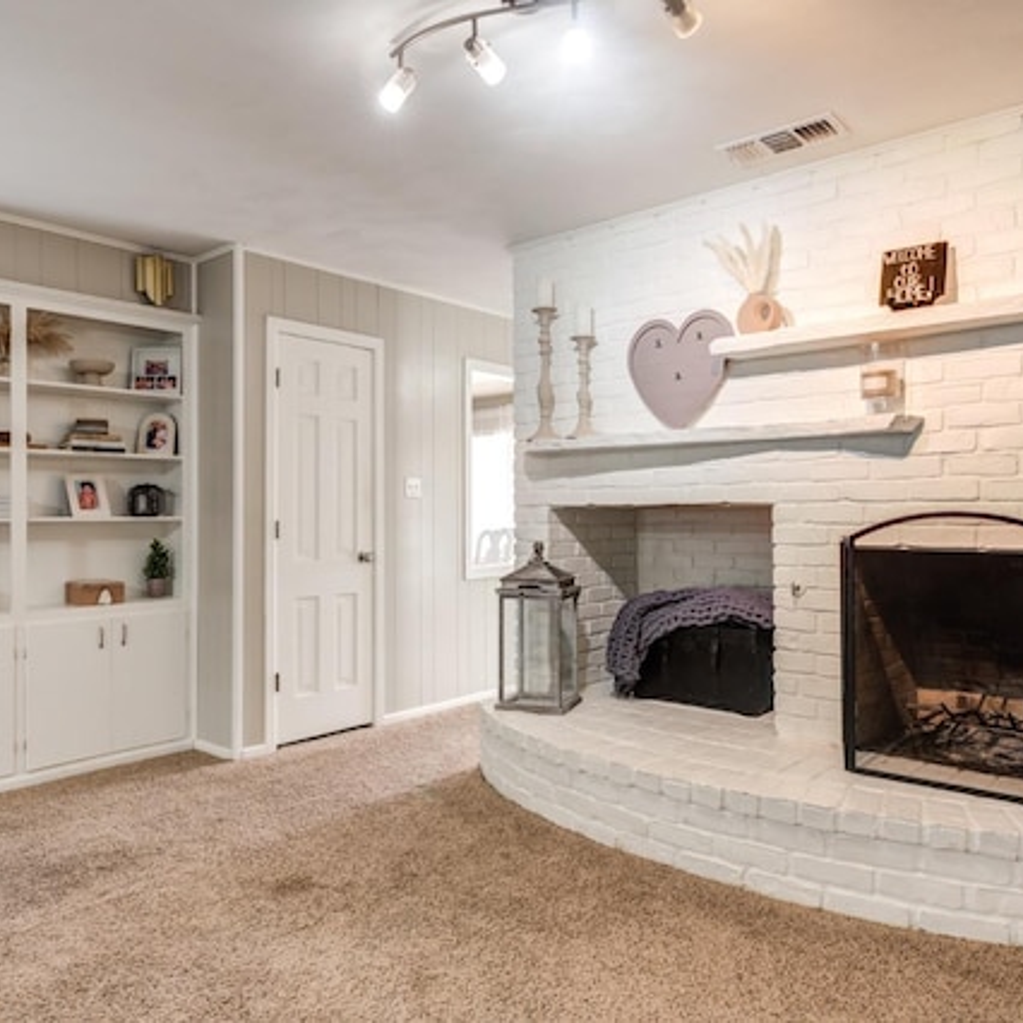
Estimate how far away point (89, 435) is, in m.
3.983
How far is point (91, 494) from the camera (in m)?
4.016
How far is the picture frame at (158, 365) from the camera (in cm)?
429.5
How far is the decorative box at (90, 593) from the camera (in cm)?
398.8
